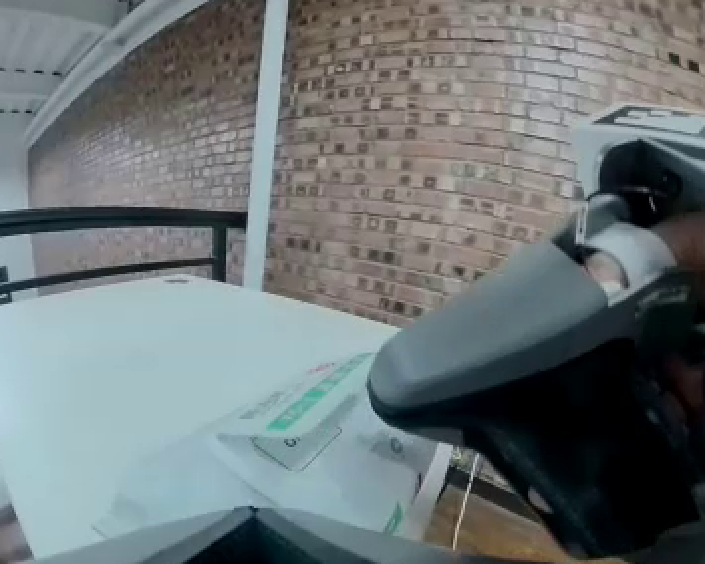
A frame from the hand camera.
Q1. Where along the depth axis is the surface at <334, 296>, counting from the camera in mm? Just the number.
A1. 1383

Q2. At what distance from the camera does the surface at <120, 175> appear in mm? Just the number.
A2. 2042

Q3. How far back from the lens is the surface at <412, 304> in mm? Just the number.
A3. 1254

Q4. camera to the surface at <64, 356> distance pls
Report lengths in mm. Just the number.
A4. 244

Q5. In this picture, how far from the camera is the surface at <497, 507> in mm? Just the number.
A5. 1104

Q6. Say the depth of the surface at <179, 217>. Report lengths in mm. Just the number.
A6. 1128

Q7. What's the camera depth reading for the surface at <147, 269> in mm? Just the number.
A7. 1050

